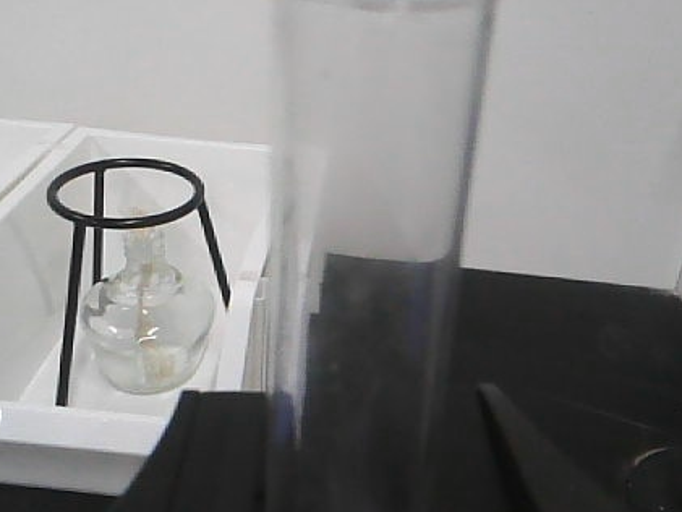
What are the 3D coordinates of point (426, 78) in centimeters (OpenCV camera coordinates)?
(1.0, -2.0, 8.9)

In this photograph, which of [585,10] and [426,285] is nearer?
[426,285]

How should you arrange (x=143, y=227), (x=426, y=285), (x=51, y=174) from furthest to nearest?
(x=51, y=174) > (x=143, y=227) > (x=426, y=285)

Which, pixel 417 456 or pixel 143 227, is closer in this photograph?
pixel 417 456

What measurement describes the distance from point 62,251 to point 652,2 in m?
0.41

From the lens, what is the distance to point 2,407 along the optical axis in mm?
366

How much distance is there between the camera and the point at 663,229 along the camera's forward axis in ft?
1.97

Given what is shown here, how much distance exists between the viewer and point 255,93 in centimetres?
58.5

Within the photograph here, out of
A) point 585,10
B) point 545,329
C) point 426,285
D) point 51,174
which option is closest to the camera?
point 426,285

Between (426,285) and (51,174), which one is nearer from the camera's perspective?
(426,285)

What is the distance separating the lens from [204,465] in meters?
0.10

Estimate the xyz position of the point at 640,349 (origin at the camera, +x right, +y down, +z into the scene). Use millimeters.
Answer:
(207, 64, 557)

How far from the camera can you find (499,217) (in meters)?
0.61

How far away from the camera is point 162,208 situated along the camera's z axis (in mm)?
478

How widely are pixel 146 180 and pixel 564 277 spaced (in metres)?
0.34

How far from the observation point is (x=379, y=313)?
92 mm

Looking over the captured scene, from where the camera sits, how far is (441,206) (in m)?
0.09

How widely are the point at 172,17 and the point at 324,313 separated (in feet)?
1.69

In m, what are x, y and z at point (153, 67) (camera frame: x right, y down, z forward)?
(-0.137, -0.139, 0.584)

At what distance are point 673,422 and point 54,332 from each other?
0.38 m

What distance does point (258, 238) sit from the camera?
417 millimetres

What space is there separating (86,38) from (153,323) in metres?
0.25

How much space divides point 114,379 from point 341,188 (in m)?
0.40
